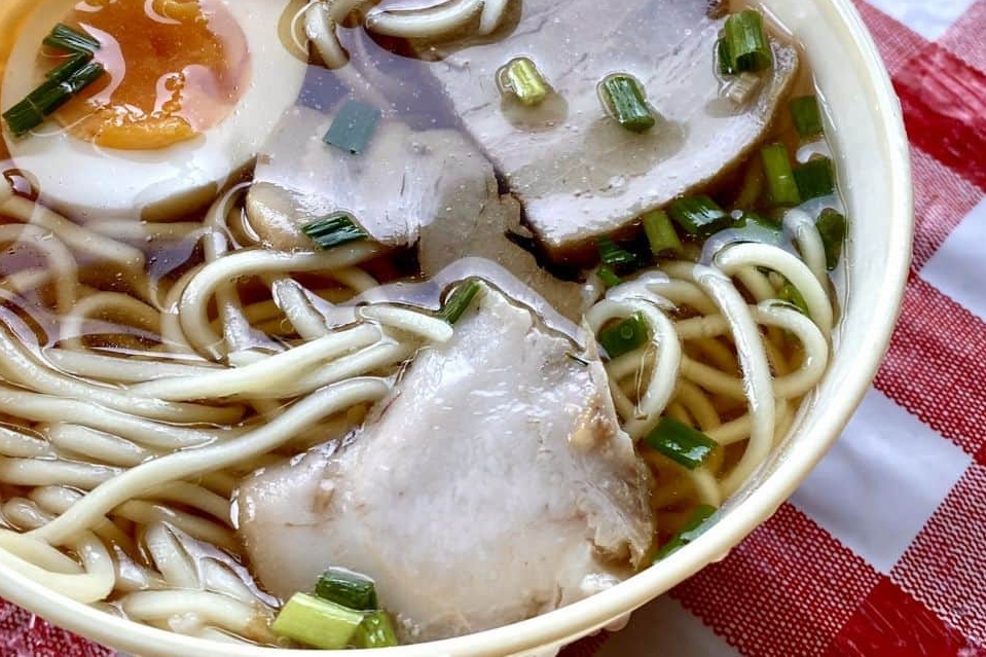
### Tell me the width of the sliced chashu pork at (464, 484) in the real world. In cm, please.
5.8

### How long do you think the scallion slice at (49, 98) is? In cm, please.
1.9

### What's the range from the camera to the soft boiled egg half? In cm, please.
29.1

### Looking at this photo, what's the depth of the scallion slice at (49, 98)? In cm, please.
28.8

